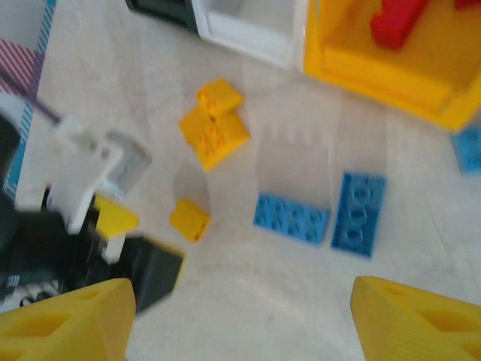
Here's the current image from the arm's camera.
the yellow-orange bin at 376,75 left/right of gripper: right
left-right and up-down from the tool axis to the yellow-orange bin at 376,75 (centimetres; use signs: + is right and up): (9.5, 4.8)
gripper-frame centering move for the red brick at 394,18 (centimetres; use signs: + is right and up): (10.9, 8.4)
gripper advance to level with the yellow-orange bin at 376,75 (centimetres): 15.0
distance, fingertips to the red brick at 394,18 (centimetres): 21.7
